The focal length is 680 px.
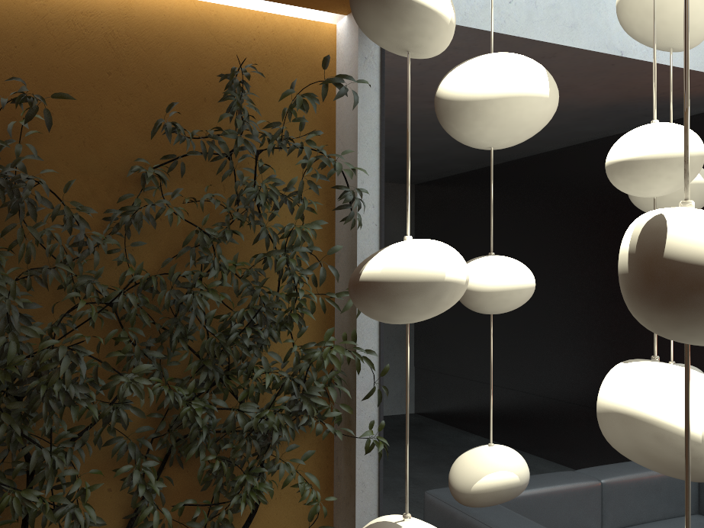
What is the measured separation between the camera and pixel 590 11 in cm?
376

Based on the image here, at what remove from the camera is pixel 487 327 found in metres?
7.47

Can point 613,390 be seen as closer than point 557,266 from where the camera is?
Yes

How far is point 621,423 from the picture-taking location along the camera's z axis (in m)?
0.51

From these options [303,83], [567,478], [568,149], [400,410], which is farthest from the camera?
[400,410]

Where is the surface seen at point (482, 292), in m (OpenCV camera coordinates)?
(0.13, 0.03, 0.66)

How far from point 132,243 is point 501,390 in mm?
5297

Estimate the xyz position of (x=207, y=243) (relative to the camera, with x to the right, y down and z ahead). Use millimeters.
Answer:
(-602, -84, 2812)

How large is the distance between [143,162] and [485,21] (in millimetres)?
1845

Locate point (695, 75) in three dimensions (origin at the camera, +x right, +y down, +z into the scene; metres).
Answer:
(2.11, -1.16, 4.20)

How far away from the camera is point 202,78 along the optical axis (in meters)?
3.08

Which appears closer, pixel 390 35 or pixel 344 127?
pixel 390 35

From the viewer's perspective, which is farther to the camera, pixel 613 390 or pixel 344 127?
pixel 344 127

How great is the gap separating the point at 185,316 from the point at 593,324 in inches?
169

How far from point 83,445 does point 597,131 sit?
4788 mm

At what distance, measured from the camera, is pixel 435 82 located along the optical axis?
4363mm

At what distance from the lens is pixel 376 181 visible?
317 cm

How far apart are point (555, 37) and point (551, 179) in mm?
3087

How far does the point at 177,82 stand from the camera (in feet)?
9.95

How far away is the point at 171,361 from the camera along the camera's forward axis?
2.99 metres

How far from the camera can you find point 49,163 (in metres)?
2.80

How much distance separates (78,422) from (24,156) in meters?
1.11

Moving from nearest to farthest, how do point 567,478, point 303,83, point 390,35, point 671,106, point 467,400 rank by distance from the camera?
point 390,35, point 671,106, point 303,83, point 567,478, point 467,400
